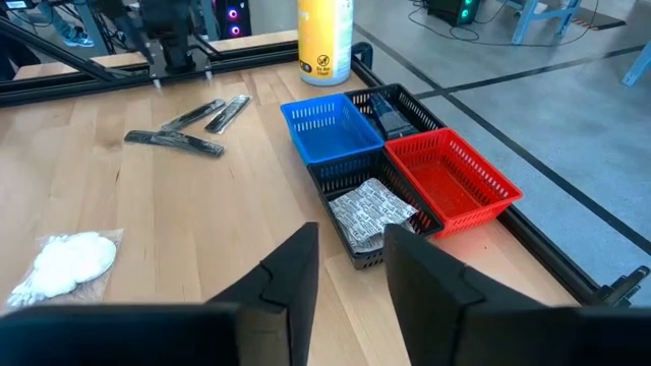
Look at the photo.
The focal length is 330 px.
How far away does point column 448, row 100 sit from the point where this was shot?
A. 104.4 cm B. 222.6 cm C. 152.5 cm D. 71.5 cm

B

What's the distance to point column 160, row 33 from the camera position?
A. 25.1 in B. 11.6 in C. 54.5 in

A

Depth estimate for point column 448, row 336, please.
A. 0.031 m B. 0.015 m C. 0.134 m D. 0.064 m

D

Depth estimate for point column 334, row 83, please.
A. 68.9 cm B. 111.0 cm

A

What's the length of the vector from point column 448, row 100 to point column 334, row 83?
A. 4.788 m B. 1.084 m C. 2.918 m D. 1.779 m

D

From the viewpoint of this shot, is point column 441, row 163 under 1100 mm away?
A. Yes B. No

A

